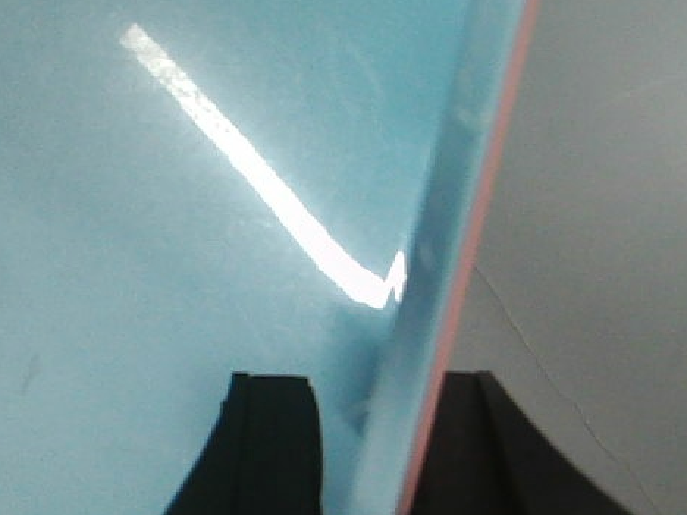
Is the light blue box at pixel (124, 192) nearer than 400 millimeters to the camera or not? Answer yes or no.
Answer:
Yes
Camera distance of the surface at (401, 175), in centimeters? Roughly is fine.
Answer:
17 centimeters
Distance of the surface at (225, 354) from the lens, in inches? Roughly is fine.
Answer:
7 inches
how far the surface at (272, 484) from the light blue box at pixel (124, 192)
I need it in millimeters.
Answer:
113 millimeters
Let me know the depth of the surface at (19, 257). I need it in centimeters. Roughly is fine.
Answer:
19 centimeters
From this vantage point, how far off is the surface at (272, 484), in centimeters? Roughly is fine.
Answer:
9 centimeters
